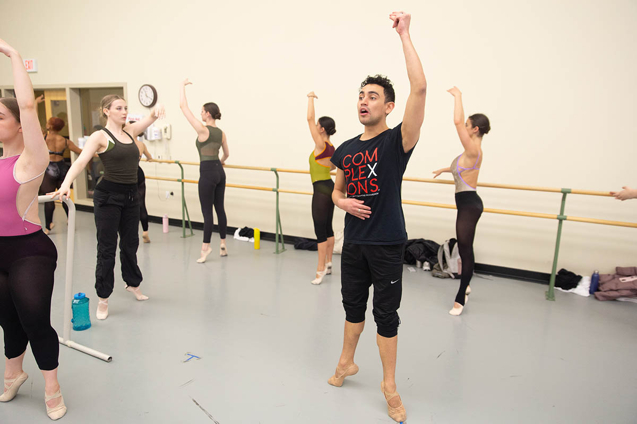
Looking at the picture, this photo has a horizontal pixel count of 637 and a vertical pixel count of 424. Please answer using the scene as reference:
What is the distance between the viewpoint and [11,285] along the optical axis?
196 cm

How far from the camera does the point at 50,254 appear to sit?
206 centimetres

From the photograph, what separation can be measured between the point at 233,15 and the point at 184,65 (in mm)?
1077

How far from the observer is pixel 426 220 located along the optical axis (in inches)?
202

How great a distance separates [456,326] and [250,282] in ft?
6.39

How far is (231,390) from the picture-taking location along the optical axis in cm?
240

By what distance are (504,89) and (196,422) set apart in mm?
4247

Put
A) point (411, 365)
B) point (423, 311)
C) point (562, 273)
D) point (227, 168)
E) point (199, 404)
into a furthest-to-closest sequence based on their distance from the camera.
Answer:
point (227, 168), point (562, 273), point (423, 311), point (411, 365), point (199, 404)

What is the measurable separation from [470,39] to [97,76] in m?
5.94

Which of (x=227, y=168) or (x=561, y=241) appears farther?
(x=227, y=168)

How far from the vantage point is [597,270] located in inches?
172

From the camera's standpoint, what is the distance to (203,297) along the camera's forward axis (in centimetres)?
380

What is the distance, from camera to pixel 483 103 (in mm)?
4676

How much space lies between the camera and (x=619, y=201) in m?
4.30

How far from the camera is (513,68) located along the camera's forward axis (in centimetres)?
453

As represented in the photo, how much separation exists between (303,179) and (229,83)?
70.4 inches

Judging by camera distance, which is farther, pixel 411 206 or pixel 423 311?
pixel 411 206

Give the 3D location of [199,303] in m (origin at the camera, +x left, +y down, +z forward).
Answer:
(1.01, 0.77, 3.67)

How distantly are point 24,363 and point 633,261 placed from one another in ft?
16.9

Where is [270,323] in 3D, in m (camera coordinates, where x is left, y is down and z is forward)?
(0.37, 0.85, 3.30)

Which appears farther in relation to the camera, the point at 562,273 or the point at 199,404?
the point at 562,273

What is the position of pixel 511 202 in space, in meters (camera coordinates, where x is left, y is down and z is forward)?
(-2.09, -0.11, 4.68)

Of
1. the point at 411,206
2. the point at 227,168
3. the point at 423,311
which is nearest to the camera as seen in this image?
the point at 423,311
